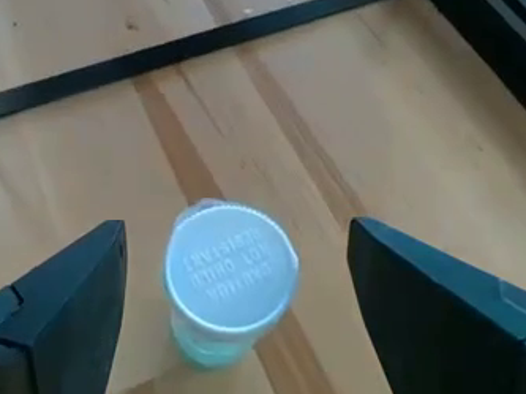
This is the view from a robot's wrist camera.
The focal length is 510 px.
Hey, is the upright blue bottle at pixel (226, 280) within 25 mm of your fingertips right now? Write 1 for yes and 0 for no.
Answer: 1
